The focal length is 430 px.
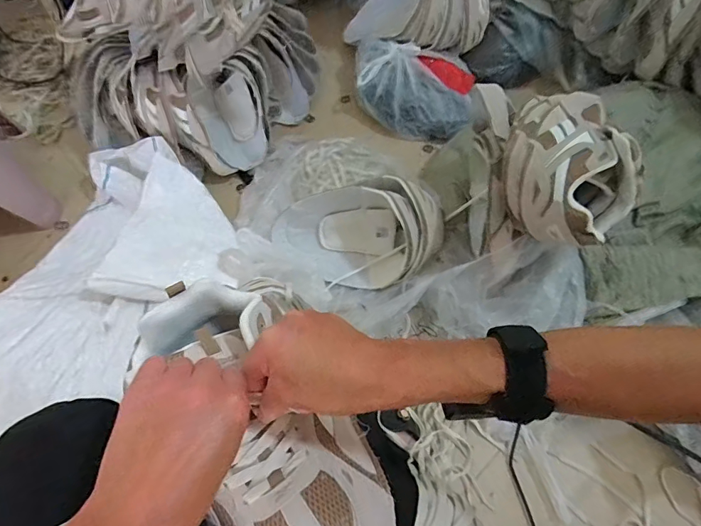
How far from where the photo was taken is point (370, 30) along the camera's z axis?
96.9cm

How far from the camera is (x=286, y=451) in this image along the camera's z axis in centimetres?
30.1

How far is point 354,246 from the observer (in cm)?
76.9

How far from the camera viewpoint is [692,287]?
652mm

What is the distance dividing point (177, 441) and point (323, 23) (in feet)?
3.463

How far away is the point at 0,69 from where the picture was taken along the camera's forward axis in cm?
91.8

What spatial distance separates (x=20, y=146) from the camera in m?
0.857

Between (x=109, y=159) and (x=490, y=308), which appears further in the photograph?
(x=109, y=159)

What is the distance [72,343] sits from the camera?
63.6cm

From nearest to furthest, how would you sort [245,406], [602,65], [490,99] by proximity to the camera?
1. [245,406]
2. [490,99]
3. [602,65]

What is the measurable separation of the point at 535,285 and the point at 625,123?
395mm

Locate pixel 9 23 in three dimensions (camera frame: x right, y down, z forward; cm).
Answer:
(-76.3, -53.7, 96.1)

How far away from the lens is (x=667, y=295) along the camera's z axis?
656 millimetres

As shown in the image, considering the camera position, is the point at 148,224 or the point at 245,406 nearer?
the point at 245,406

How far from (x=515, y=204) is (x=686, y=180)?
0.370m

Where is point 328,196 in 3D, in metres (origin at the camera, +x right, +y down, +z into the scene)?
(-0.038, -0.114, 0.734)

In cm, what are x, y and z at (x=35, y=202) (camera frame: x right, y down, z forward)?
(-56.8, -10.8, 77.4)

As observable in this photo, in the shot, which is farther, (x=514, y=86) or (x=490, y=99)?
(x=514, y=86)

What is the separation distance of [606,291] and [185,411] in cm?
64.7

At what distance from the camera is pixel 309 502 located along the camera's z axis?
28.2 centimetres

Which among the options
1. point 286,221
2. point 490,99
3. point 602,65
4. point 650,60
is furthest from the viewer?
point 602,65

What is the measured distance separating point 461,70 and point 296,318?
0.809 metres

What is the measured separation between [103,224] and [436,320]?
0.630 meters
